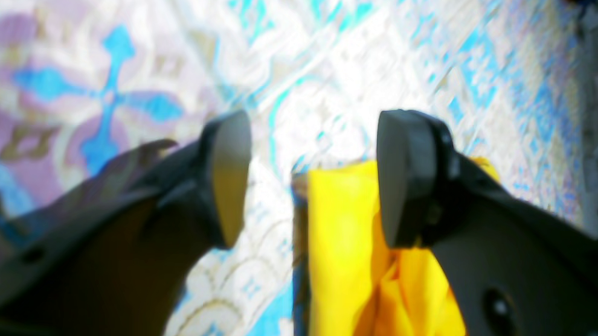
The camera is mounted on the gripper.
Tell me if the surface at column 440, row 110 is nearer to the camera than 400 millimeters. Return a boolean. true
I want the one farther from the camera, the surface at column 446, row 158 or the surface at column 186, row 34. the surface at column 186, row 34
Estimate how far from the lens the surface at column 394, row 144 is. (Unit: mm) approximately 92 millimeters
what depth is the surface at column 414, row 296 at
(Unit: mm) approximately 184 millimeters
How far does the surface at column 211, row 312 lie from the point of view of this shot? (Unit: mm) approximately 175 millimeters
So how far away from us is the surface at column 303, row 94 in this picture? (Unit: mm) approximately 215 millimeters
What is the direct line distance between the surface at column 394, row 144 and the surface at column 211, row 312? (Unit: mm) approximately 136 millimeters
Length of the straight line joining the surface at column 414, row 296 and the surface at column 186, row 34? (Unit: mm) approximately 189 millimeters
